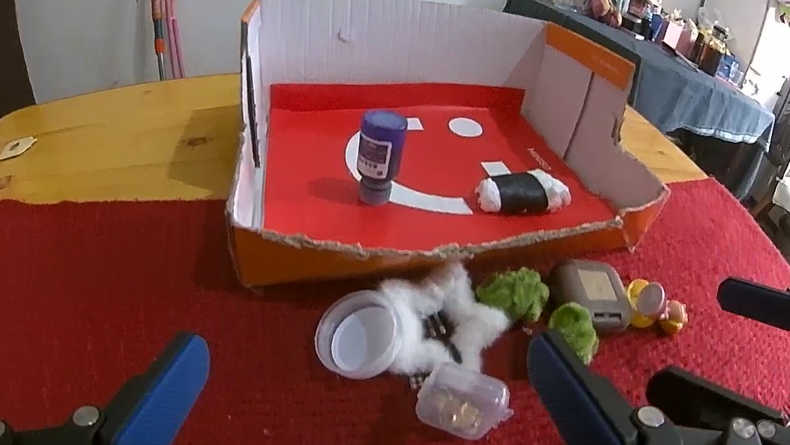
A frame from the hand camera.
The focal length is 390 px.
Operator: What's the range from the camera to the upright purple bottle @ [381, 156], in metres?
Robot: approx. 0.223 metres
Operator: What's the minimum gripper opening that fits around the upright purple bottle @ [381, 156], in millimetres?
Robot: approx. 26 millimetres
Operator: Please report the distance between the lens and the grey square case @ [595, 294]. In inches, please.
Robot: approx. 7.3 inches
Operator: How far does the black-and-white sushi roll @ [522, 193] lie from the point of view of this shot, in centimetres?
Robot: approx. 24.5 centimetres
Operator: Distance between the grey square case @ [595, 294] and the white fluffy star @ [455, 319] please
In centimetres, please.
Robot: approx. 8.4 centimetres
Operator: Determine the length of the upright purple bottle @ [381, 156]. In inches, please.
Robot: approx. 2.4 inches
